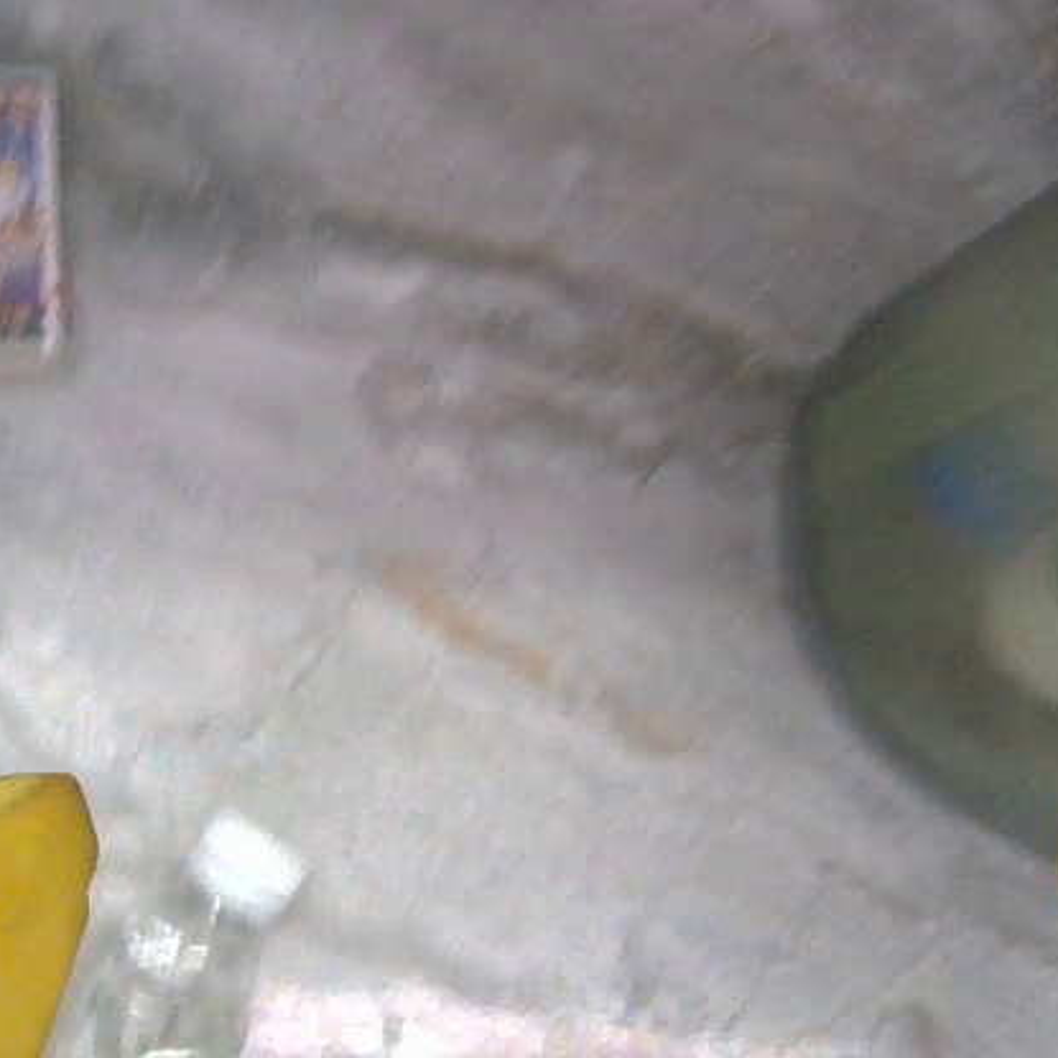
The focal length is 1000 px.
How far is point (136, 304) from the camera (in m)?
0.318
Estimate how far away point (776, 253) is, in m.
0.365
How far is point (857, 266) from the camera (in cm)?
37.1
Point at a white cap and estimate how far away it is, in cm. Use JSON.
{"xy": [248, 868], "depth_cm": 27.9}
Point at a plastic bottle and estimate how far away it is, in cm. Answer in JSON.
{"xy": [179, 982], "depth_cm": 29.4}
